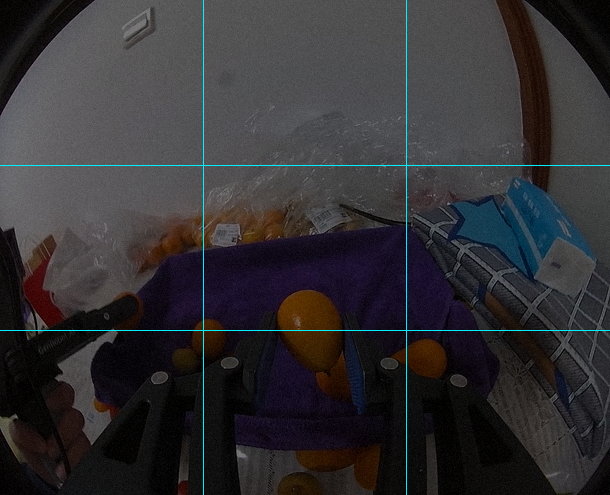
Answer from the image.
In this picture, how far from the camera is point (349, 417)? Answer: 106 mm.
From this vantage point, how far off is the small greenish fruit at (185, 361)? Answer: 169 mm.
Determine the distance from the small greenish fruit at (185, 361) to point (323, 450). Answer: 133 mm.
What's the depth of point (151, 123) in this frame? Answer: 333 mm.
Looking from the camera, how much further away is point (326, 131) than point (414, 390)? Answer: 282 mm.
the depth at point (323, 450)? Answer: 116 mm.
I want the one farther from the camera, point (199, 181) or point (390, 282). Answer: Point (199, 181).
